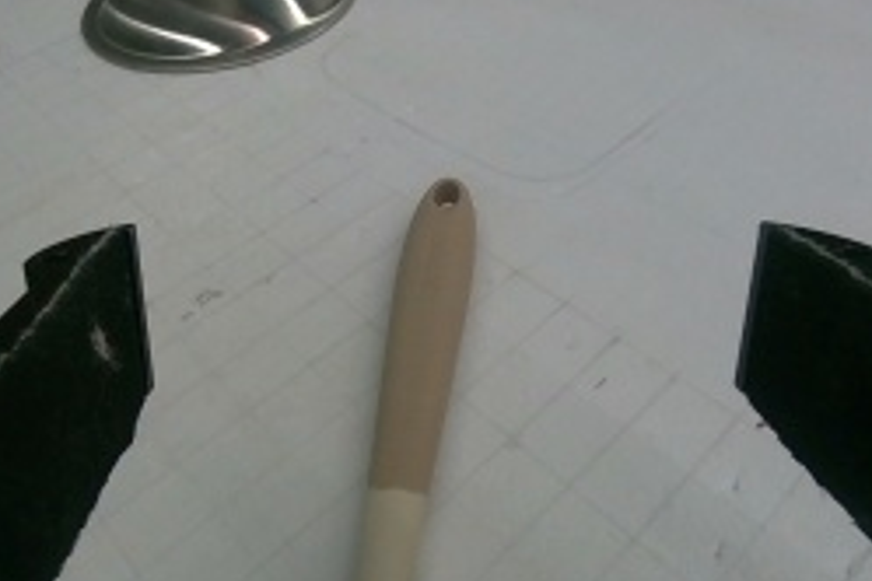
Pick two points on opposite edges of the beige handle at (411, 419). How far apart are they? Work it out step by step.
True size ≈ 1.7 cm
Opposite edges: (381, 415), (443, 425)
Size in pixels = √((443 − 381)² + (425 − 415)²) = 63 px
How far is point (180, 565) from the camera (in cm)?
19.0
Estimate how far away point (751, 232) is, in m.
0.252
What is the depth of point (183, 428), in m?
0.218
